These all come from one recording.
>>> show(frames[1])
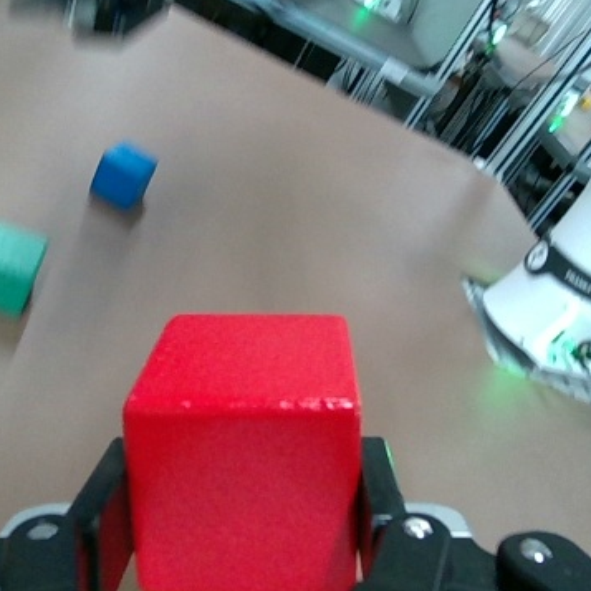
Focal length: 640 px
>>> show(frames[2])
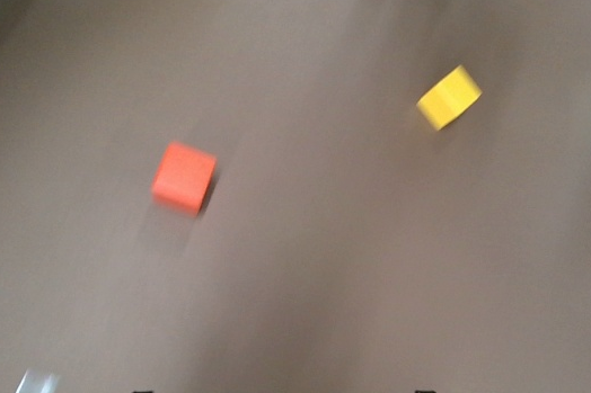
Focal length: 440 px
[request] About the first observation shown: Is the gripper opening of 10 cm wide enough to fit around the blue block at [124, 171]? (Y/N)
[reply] Y
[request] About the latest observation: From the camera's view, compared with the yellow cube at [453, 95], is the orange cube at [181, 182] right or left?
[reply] left
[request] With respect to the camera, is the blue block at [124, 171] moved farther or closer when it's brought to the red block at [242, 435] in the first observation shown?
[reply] closer
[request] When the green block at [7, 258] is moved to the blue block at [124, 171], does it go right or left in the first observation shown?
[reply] right
